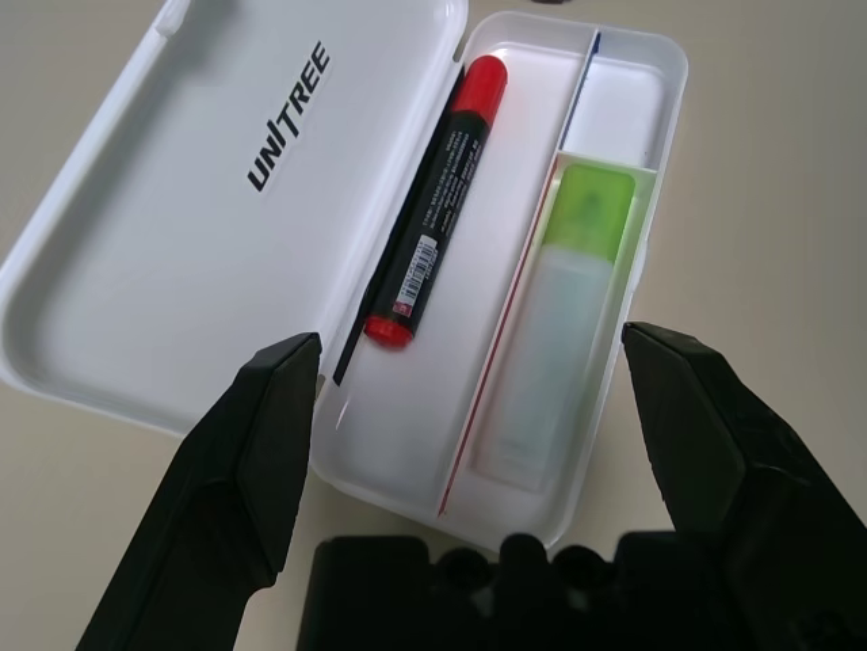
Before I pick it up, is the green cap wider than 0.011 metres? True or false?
true
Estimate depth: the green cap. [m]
0.187
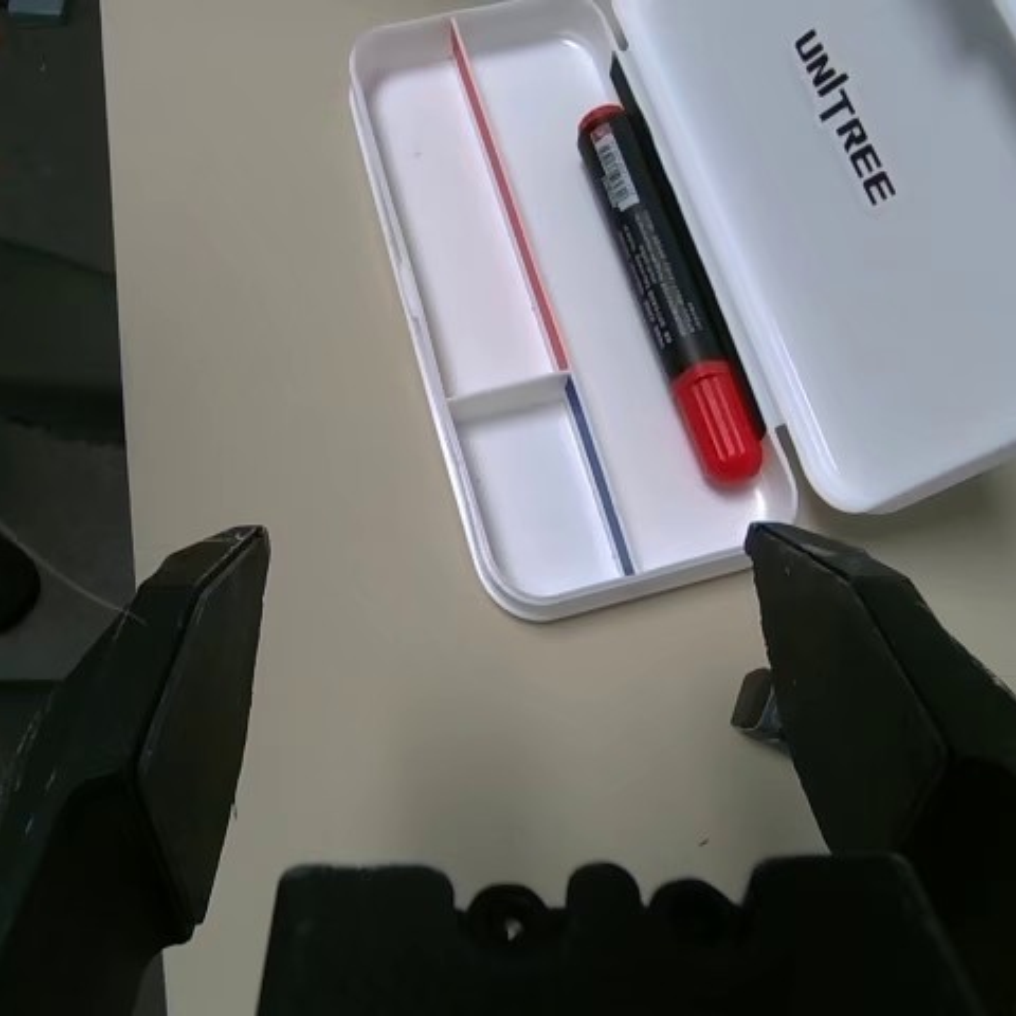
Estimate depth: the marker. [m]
0.228
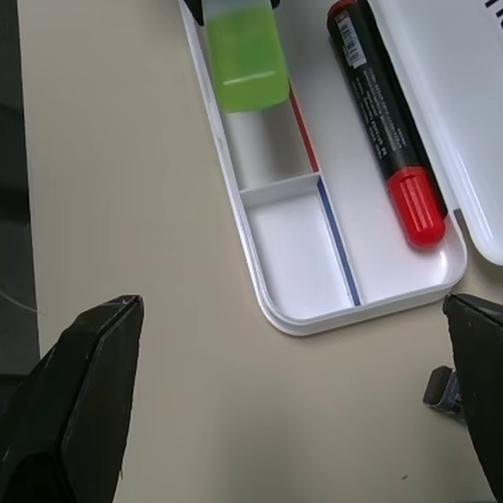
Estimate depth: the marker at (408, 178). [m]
0.220
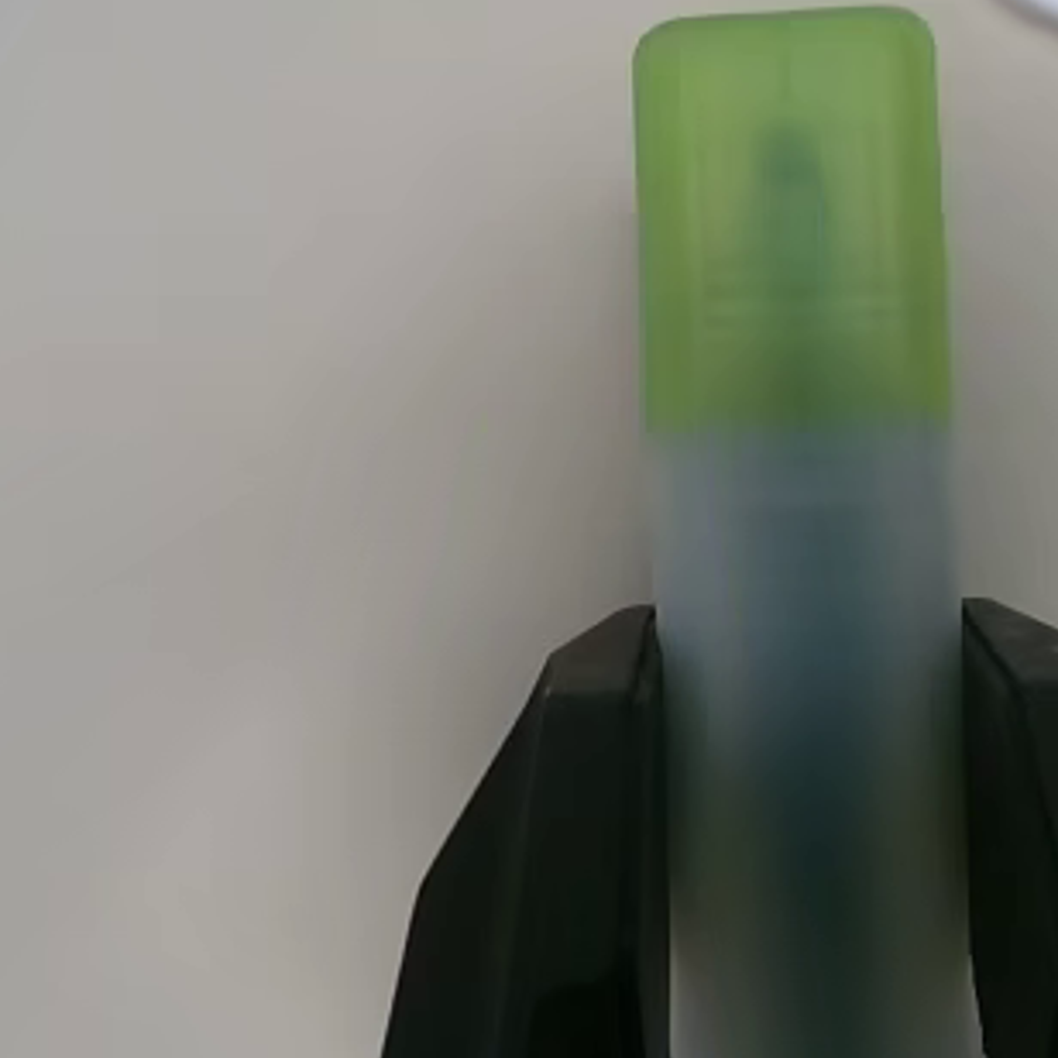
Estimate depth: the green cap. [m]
0.104
